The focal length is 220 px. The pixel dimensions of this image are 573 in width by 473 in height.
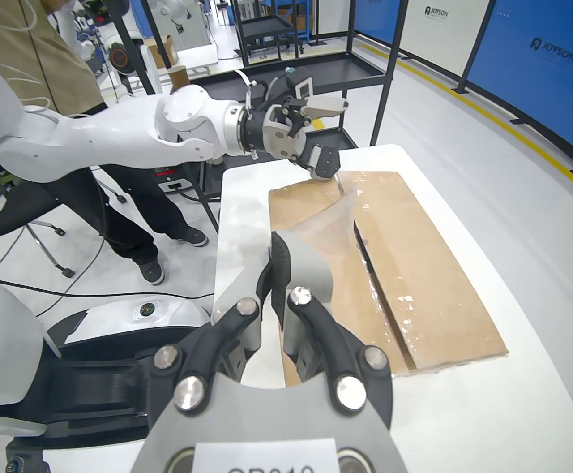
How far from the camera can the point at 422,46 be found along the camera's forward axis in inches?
80.70

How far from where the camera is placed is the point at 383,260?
288mm

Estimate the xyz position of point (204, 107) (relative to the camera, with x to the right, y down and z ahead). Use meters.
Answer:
(-0.117, -0.196, 0.322)

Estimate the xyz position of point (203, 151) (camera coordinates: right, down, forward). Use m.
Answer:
(-0.131, -0.141, 0.357)

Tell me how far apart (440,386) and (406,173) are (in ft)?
1.69

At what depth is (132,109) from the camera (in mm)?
332

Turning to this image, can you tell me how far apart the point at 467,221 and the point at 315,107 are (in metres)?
1.35

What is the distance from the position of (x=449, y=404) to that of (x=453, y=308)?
7.70 inches

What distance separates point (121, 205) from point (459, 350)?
69.95 inches

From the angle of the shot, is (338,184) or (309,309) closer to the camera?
(309,309)

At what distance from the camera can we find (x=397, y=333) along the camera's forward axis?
0.782 ft

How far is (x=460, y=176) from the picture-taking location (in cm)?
134.9

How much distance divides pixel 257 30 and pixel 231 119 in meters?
1.42

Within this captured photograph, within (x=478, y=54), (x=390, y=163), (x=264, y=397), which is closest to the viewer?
(x=264, y=397)

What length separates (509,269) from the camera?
1018mm

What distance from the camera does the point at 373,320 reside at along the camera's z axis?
250mm

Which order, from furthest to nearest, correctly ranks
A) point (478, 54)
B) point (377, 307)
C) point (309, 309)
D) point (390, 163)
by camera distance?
1. point (478, 54)
2. point (390, 163)
3. point (377, 307)
4. point (309, 309)

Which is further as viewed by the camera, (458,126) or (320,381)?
(458,126)

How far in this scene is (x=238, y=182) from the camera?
656mm

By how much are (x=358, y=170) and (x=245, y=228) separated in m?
0.38

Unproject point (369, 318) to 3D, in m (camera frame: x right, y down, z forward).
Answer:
(0.102, 0.094, 0.251)

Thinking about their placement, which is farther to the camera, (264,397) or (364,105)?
(364,105)

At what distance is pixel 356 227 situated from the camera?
0.32 meters
